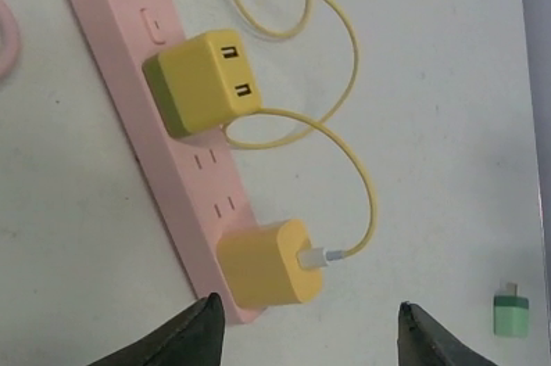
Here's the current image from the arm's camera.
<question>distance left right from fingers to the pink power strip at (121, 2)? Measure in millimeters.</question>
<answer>98 millimeters to the left.</answer>
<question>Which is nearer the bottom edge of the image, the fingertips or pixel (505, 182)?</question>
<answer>The fingertips.</answer>
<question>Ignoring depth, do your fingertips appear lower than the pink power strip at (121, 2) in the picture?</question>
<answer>Yes.</answer>
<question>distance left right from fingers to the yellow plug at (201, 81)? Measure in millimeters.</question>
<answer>56 millimeters to the left.</answer>
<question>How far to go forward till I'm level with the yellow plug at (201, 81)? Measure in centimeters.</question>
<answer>13.9 centimeters.</answer>
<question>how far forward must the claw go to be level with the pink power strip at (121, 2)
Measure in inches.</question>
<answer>6.9 inches.</answer>
